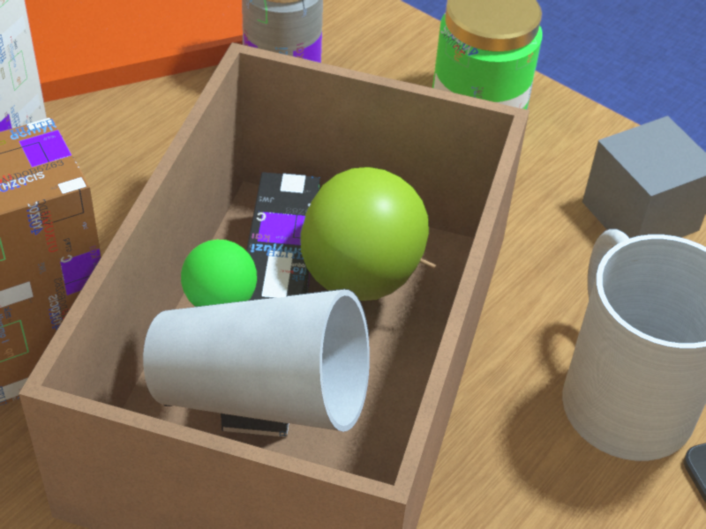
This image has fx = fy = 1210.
Operator: Point x=394, y=257 is how far from the jar at x=489, y=49?
Robot: 21.3 cm
Operator: I'd like the distance from the camera to the ball at x=218, y=274.
Robot: 66.6 cm
Operator: Find the depth of the jar at x=489, y=49.
Robot: 86.1 cm
Operator: Please estimate how far the ball at x=218, y=274 lies from the mug at x=632, y=368.
Robot: 23.7 cm
Operator: From where the camera stands, is point x=131, y=42 or point x=14, y=215 closer?
Robot: point x=14, y=215
Operator: What depth does the camera see the cube at x=649, y=182 at?
Robot: 81.2 cm
